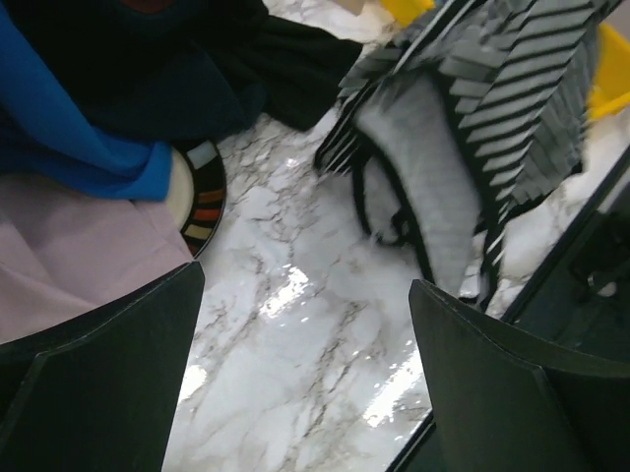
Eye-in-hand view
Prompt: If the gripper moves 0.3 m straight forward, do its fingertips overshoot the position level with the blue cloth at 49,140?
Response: Yes.

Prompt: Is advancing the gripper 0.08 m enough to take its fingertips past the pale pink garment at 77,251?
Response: No.

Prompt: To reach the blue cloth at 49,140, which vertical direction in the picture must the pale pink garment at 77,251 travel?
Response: up

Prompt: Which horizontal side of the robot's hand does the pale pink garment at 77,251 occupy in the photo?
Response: left

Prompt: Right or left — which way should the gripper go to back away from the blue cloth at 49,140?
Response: right

